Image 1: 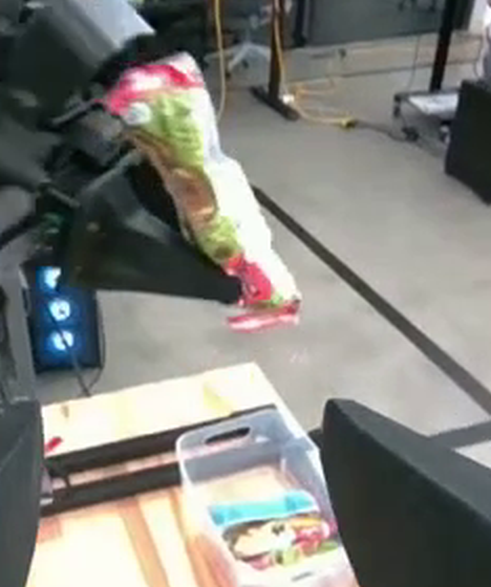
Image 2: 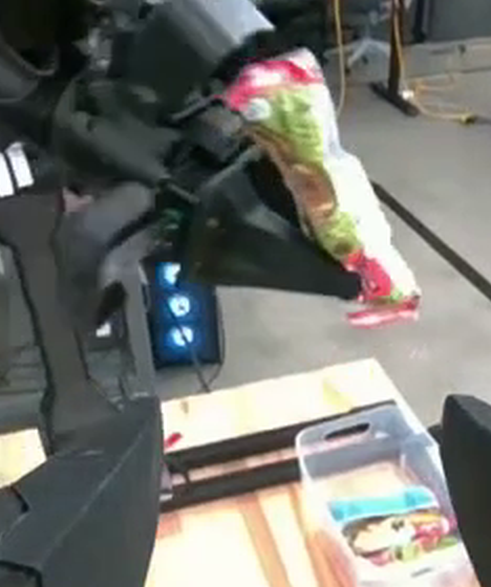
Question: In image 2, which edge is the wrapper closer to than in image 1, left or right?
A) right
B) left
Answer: A

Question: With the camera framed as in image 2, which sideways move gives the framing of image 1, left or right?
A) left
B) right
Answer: B

